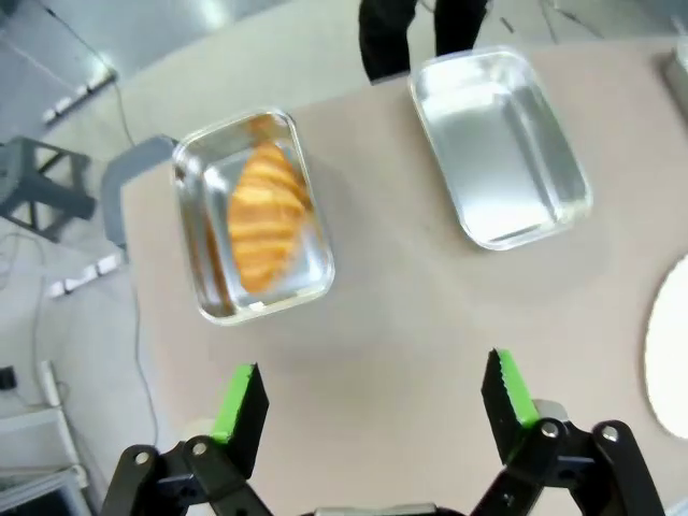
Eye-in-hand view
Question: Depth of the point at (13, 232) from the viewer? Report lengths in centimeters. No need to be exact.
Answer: ~151 cm

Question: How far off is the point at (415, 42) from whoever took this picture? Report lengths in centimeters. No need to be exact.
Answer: ~134 cm

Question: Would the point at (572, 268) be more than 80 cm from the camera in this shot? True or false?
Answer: false

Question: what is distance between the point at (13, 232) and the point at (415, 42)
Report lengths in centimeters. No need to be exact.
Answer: ~213 cm

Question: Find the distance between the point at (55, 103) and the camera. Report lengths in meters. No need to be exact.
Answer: ~1.60 m

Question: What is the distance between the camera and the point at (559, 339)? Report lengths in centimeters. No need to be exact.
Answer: ~34 cm

